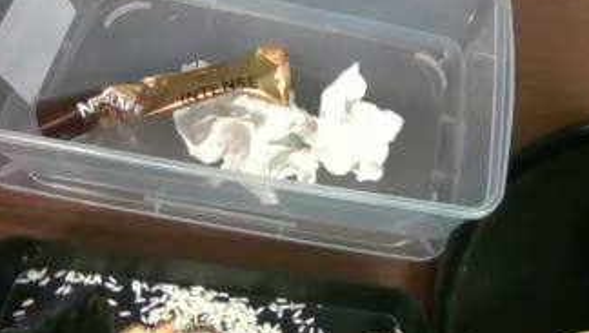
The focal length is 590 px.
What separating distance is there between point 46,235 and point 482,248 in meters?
0.296

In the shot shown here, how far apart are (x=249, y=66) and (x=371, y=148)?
101 mm

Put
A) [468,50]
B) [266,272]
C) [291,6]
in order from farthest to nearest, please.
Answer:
1. [291,6]
2. [468,50]
3. [266,272]

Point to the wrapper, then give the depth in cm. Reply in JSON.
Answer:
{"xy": [189, 91], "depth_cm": 42.4}

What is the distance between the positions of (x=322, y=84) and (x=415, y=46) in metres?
0.085

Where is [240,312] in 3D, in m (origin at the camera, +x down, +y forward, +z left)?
(0.093, 0.406, 0.032)

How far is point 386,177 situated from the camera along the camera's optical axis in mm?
440

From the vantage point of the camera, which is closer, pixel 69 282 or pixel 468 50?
pixel 69 282

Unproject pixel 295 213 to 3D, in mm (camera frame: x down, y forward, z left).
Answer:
(30, 397, -2)

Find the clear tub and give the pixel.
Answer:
(44, 15)

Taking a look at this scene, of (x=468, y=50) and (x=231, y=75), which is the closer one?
(x=231, y=75)

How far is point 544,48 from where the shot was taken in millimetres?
488

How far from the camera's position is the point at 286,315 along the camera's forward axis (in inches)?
15.96

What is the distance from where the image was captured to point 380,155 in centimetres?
41.4

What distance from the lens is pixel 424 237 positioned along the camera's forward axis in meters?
0.402

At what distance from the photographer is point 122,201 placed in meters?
0.429

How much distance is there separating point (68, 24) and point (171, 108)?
0.362 feet

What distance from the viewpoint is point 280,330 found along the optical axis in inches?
15.83

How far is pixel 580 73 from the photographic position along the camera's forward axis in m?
0.478
